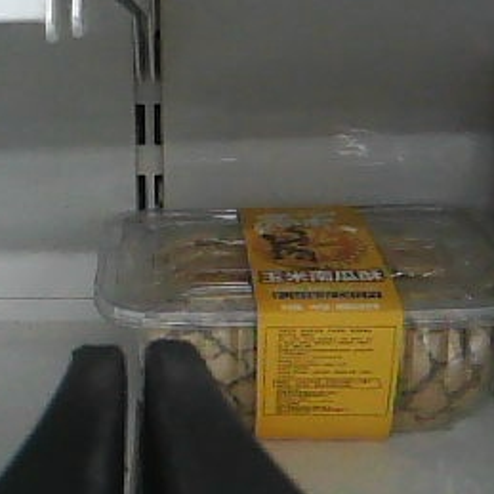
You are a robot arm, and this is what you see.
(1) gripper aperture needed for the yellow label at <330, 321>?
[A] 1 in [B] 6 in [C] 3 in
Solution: [C]
